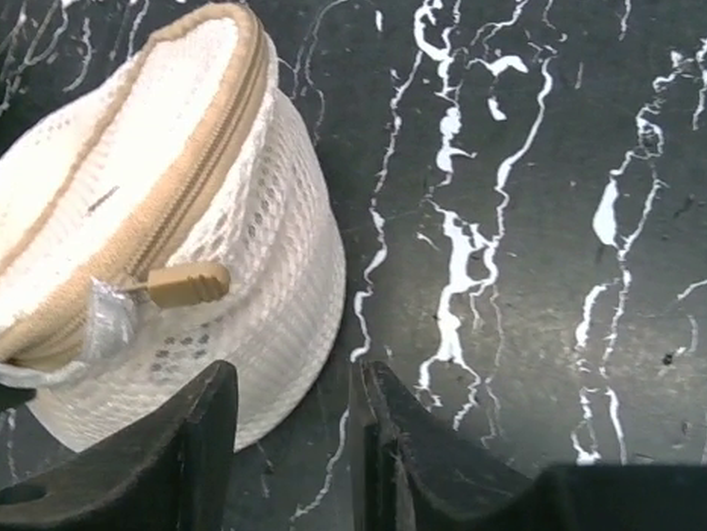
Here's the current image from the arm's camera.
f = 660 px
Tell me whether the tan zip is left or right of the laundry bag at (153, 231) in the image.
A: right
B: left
B
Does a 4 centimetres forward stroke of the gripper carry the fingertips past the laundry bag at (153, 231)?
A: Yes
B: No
A
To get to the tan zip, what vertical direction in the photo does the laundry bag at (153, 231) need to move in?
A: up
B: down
B
